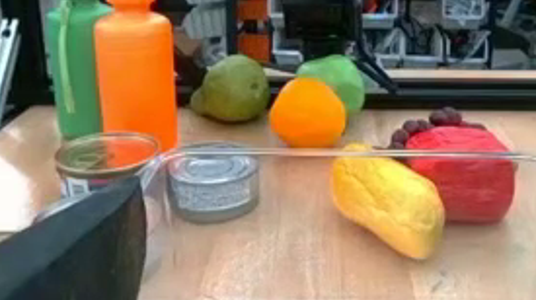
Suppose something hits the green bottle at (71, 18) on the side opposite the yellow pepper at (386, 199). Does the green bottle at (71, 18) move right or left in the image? Right.
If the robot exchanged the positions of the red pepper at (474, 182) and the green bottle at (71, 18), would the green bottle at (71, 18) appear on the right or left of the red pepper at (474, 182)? Right.
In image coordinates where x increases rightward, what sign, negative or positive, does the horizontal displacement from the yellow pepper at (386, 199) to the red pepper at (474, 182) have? Positive.
